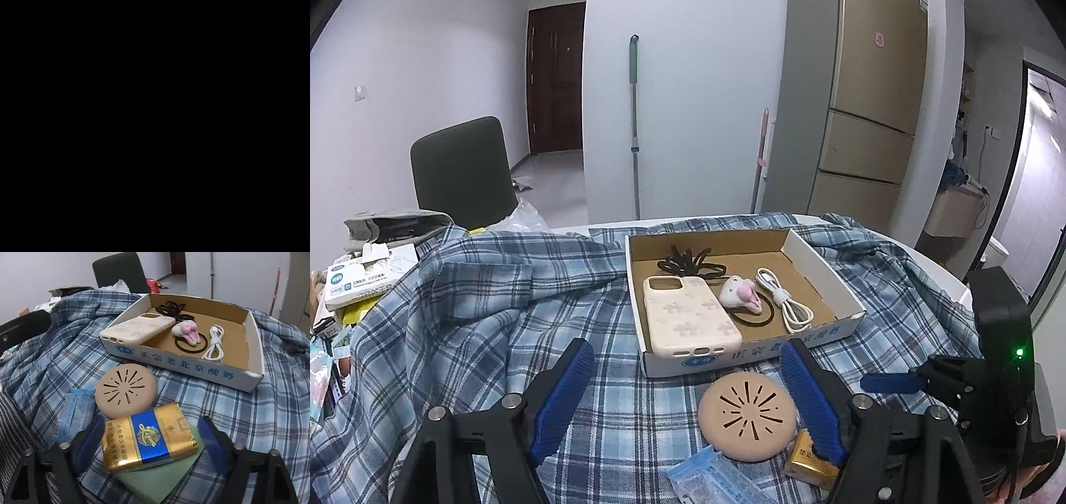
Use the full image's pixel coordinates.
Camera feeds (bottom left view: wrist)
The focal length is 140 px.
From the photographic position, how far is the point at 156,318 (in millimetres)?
249

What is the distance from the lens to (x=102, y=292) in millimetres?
313

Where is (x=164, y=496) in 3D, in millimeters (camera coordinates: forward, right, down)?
(97, 10, 110)

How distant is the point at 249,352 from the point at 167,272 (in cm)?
399.0

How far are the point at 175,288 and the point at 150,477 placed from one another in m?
3.052

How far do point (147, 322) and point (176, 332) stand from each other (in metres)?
0.052

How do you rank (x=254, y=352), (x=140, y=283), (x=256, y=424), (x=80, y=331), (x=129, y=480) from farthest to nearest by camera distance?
(x=140, y=283), (x=80, y=331), (x=254, y=352), (x=256, y=424), (x=129, y=480)

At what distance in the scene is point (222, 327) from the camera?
9.83 inches

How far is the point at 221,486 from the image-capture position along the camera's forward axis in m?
0.101

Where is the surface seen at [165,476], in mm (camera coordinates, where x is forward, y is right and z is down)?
(112, 11, 95)

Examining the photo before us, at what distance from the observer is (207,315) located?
279 millimetres

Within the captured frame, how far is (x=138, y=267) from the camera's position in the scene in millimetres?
809

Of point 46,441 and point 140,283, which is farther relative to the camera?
point 140,283

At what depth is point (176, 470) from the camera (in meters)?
0.115

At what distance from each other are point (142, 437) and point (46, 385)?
21.7 centimetres

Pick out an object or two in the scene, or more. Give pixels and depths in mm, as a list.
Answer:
- gold cigarette pack [149, 442]: 117 mm
- cardboard box [251, 345]: 193 mm

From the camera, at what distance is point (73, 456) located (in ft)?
0.195

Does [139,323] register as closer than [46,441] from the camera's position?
No
